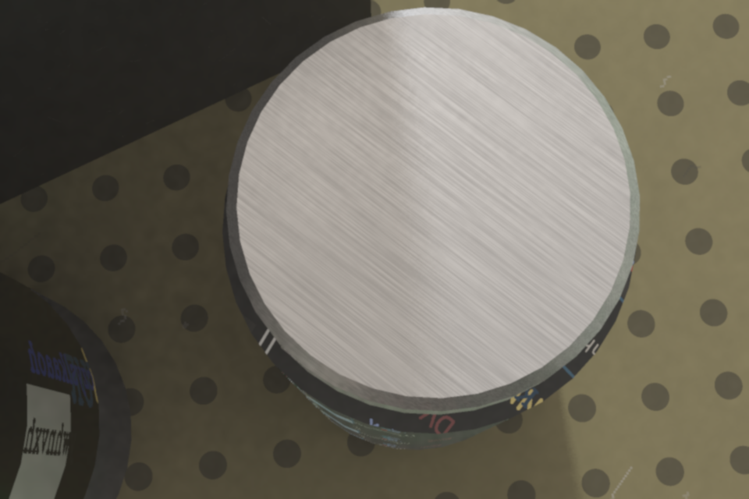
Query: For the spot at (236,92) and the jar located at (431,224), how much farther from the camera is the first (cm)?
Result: 16.3
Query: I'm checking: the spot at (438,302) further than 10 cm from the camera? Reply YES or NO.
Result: YES
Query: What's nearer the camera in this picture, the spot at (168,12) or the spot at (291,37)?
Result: spot at (168,12)
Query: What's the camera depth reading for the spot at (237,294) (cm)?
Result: 22.1
